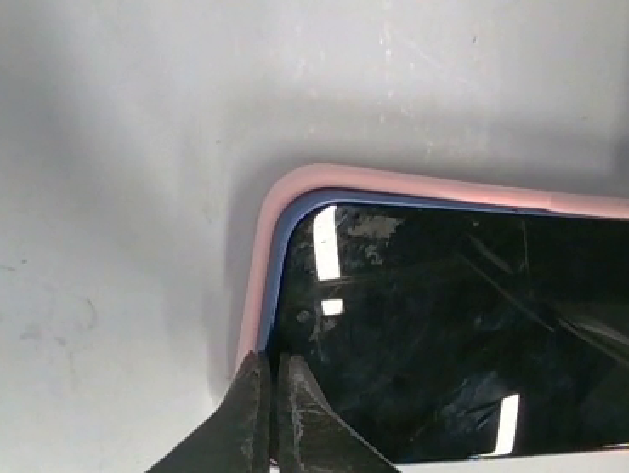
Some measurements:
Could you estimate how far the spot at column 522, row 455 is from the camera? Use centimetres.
The spot at column 522, row 455 sits about 19.0 centimetres away.
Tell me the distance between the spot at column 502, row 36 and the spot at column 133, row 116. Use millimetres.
About 84 millimetres.
